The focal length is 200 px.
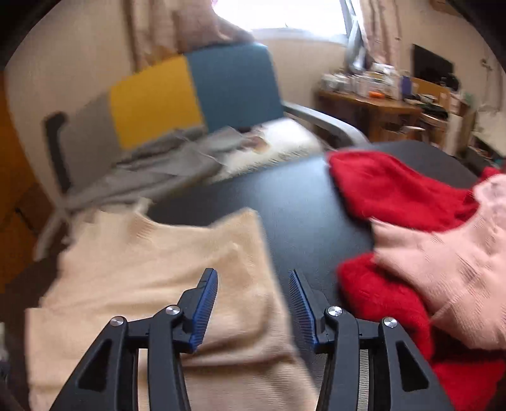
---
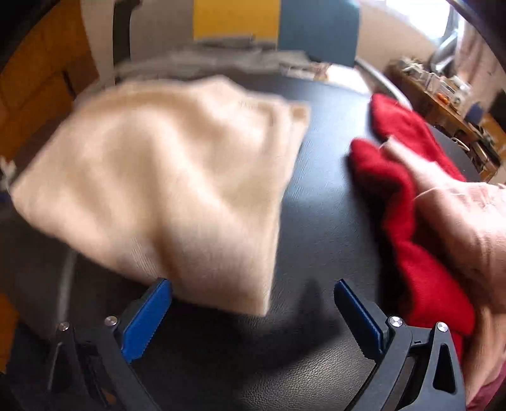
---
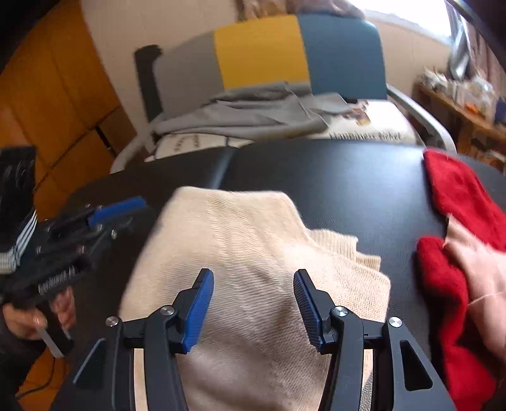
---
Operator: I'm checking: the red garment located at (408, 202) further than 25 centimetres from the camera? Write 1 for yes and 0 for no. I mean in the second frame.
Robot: 0
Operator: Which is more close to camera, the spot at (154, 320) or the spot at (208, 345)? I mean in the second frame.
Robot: spot at (154, 320)
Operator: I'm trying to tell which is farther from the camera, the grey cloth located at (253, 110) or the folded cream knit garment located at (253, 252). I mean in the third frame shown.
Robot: grey cloth
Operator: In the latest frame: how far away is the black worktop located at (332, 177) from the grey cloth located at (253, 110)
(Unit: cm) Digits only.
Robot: 53.0
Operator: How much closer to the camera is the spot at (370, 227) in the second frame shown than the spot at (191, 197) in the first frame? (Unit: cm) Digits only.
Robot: 18.5
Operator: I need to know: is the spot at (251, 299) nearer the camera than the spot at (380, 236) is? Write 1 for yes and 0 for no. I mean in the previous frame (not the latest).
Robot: 1
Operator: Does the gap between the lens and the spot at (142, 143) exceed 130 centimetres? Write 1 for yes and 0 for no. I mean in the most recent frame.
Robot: 0
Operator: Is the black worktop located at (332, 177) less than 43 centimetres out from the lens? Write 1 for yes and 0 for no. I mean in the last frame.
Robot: 1
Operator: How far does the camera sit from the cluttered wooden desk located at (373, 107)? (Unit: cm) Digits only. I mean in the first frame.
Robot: 68.9
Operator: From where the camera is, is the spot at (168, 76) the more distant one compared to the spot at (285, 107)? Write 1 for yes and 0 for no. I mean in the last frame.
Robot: 1
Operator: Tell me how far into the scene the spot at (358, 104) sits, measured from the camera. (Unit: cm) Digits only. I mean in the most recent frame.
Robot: 55.7
